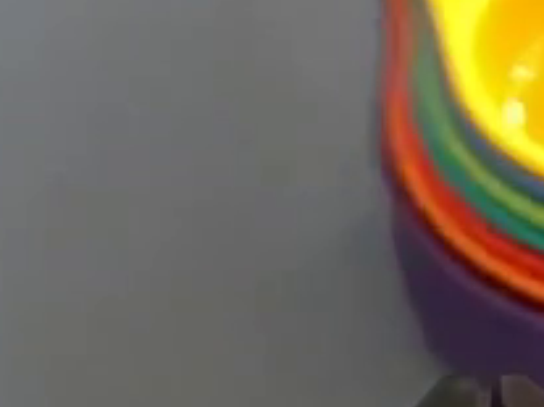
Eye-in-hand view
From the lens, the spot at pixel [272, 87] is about 22 cm away.
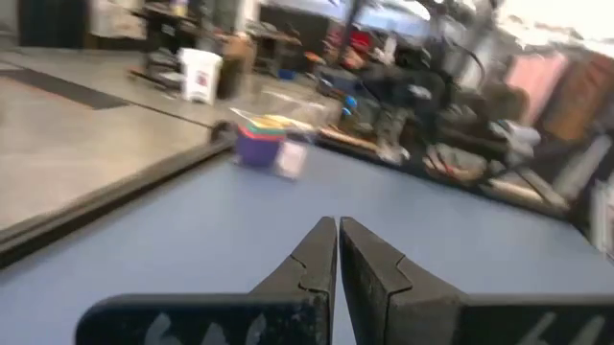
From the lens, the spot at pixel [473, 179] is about 70 cm away.
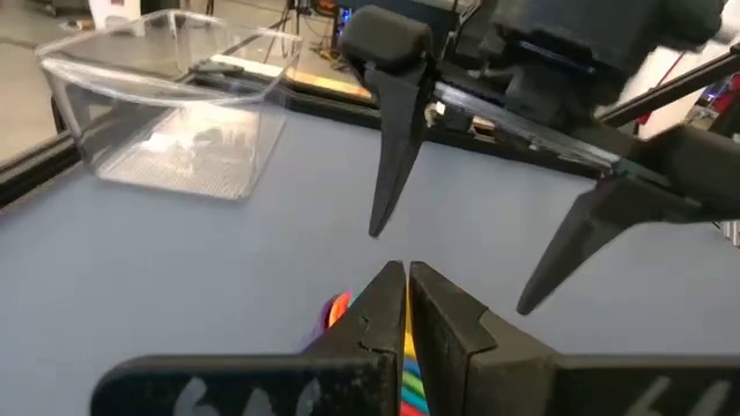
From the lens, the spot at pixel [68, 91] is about 25 cm away.
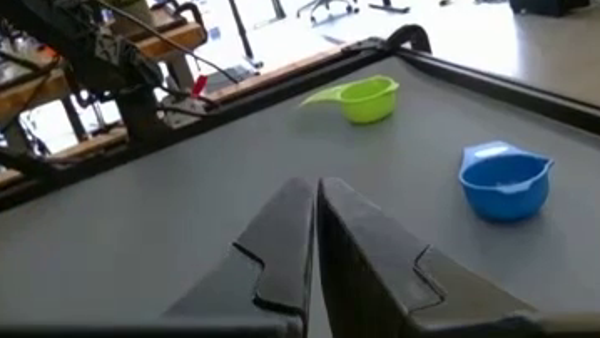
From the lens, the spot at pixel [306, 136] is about 62 cm away.
